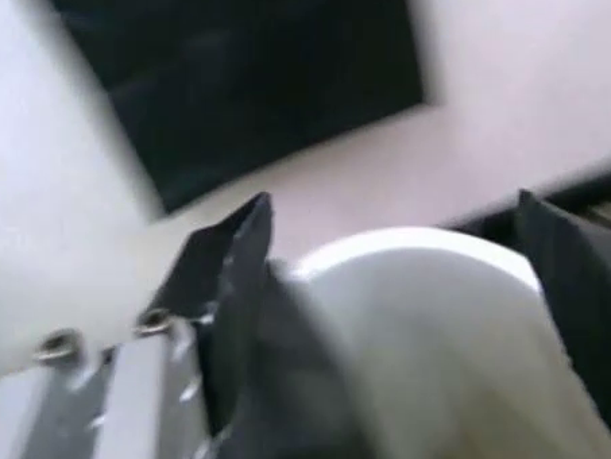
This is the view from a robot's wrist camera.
How far apart are the trash bin at column 426, row 276 and point column 456, row 226 in real space, point to point? A rough figure will do. 12 inches
Distance to point column 456, row 226 exceeds distance to point column 309, row 23 by how much? A rough figure will do. 6 inches
what's the real distance point column 31, row 184 to point column 325, row 199
A rough figure will do. 14 inches
How far back from the lens is the trash bin at column 426, row 276? A rough figure will do. 11 inches
Does point column 31, row 184 lie farther from the camera than point column 474, row 88? yes
Depth of point column 290, row 213 from the viewer? A rough figure will do. 22 inches
Give me the depth of point column 325, row 199. A rough figure will do. 21 inches
For this image, is point column 550, row 89 less than 40 inches away from the camera? yes
